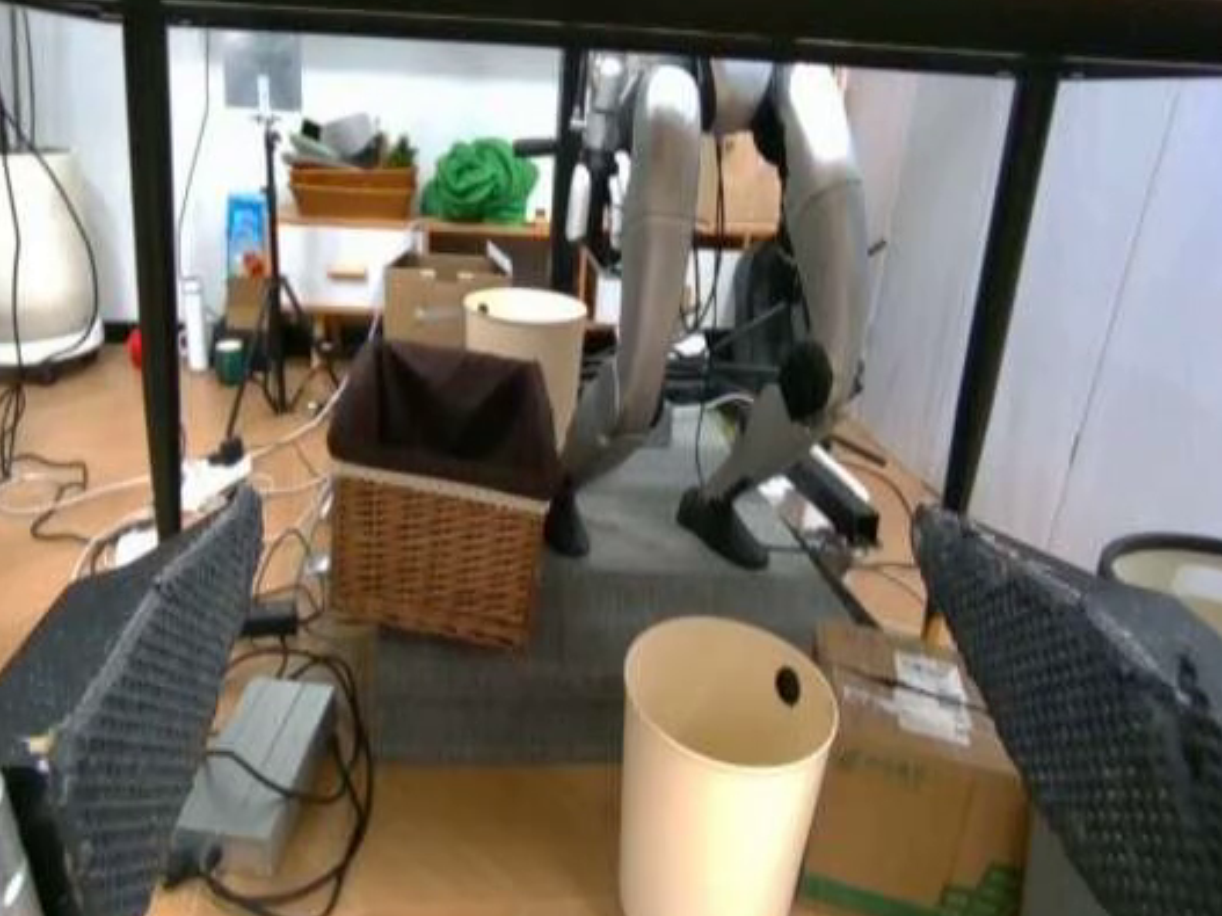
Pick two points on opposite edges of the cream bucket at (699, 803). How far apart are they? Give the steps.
Actual size ≈ 19.6 cm
Edge pixels: (622, 801), (815, 807)
Size in pixels = √((815 - 622)² + (807 - 801)²) = 193 px
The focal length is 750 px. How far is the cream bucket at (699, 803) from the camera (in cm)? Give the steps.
Distance = focal length × actual size / size in pixels = 750 × 19.6 / 193 = 76.2 cm
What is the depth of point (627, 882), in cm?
85.4
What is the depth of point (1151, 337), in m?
1.38
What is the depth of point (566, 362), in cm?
147.4
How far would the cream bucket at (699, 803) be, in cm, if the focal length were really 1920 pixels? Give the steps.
Distance = focal length × actual size / size in pixels = 1920 × 19.6 / 193 = 195.0 cm
